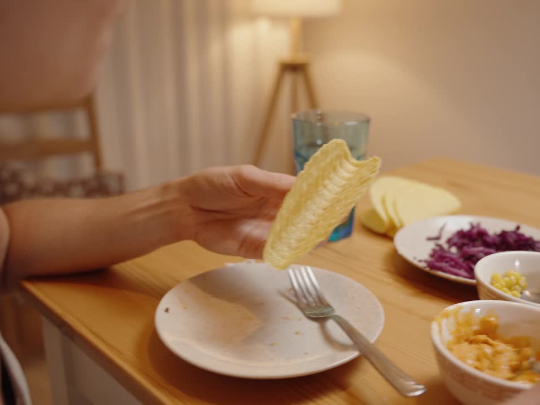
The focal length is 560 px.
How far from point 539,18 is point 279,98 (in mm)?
1683

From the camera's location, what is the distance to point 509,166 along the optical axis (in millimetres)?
3127

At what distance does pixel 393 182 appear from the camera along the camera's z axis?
129 centimetres

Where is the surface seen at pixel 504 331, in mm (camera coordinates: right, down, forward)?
(266, 145, 623)

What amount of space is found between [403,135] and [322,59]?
0.83 metres

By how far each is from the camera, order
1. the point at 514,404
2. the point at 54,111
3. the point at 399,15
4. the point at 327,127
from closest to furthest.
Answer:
the point at 514,404 < the point at 327,127 < the point at 54,111 < the point at 399,15

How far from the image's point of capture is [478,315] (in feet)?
2.07

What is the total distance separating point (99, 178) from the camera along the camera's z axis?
2.47m

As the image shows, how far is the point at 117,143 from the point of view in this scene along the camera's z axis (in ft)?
10.4

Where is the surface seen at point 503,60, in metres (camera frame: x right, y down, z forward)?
(1.27, -0.77, 3.00)

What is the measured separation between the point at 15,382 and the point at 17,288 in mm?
279

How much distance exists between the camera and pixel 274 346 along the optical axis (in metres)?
0.70

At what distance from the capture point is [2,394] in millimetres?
722

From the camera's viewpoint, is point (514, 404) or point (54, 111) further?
point (54, 111)

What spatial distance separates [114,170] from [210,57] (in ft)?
2.99

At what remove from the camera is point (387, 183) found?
128 cm

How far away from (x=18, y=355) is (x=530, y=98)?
271cm

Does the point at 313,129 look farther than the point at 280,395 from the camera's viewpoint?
Yes

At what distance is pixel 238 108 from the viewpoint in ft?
12.0

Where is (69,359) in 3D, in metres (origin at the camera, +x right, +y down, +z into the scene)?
(-0.30, 0.24, 0.86)

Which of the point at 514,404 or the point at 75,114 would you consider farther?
the point at 75,114

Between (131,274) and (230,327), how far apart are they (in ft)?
0.84

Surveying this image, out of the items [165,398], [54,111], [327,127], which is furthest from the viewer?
[54,111]
